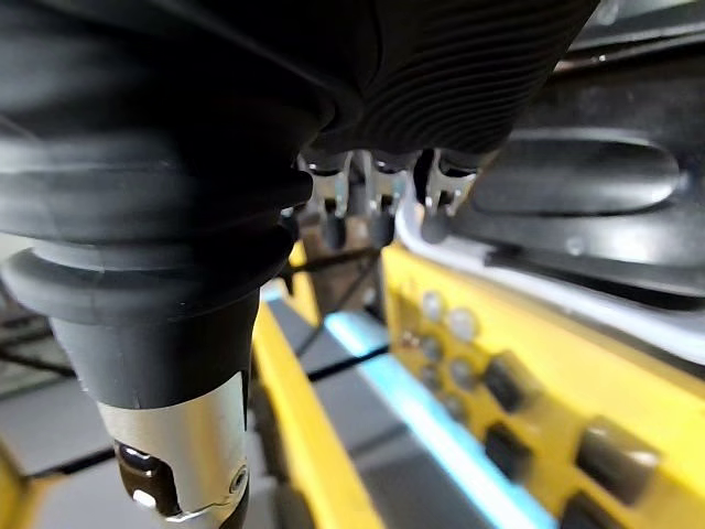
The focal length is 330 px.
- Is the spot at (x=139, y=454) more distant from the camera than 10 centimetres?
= no
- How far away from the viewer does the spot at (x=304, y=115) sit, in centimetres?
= 6.1
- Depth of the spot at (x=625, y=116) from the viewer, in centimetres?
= 18.3
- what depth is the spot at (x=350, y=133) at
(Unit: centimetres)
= 9.1
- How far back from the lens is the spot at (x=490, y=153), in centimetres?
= 10.8
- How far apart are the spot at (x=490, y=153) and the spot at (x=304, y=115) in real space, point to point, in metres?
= 0.073
